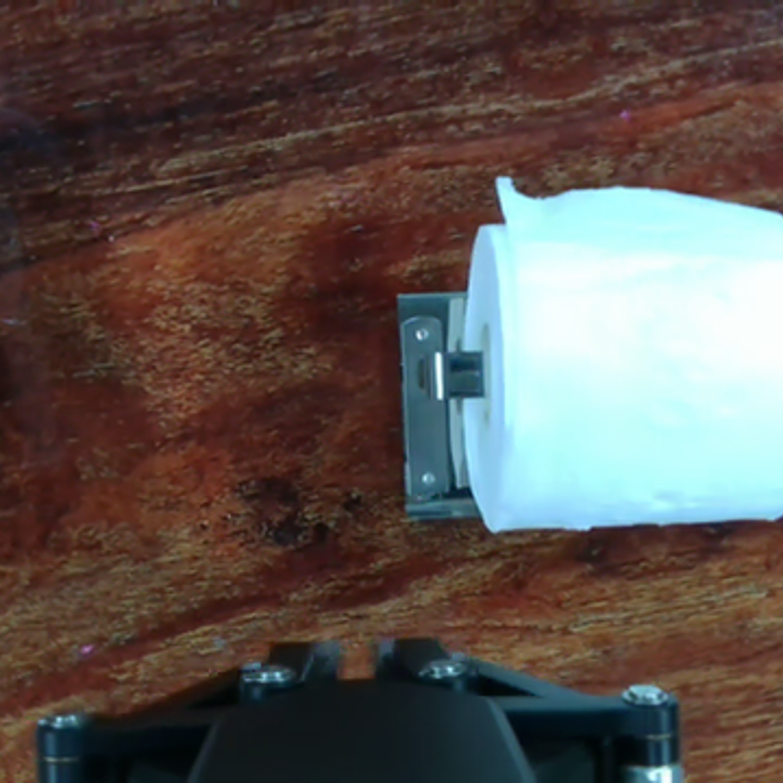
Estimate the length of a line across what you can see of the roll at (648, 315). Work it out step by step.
Real size ≈ 12.7 cm
Edges: (648, 190), (648, 523)
Size in pixels = 523 − 190 = 333 px
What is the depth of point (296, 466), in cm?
44.9
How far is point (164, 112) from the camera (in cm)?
45.6
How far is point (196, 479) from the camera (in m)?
0.449
